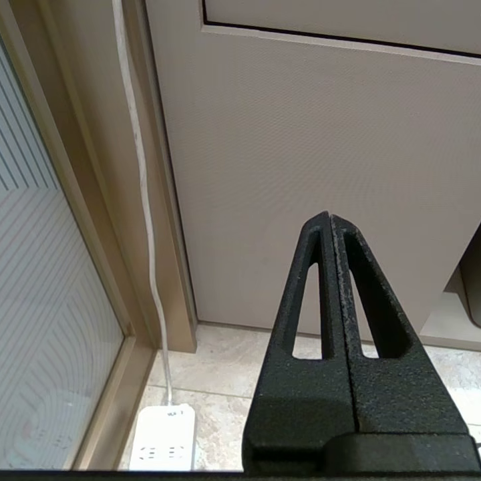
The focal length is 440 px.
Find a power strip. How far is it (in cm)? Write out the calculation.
Location: (162, 448)
Edge pixels: (134, 437), (194, 437)
Apparent size = 194 - 134 = 60 px
True size ≈ 9.6 cm
Depth = focal length × true size / apparent size = 440 × 9.6 / 60 = 70.4 cm
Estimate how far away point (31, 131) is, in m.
0.411
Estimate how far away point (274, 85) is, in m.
0.467
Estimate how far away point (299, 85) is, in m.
0.464
